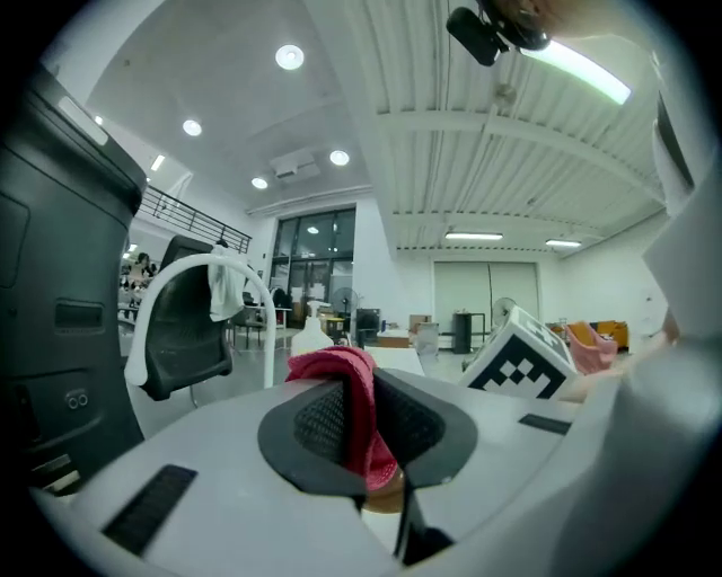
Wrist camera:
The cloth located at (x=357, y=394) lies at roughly 8.8 cm from the camera.
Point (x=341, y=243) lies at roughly 572.9 cm from the camera.
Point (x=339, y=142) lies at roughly 368.1 cm from the camera.
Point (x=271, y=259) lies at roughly 595.9 cm from the camera.
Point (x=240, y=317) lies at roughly 255.9 cm from the camera.
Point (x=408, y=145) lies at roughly 166.9 cm from the camera.
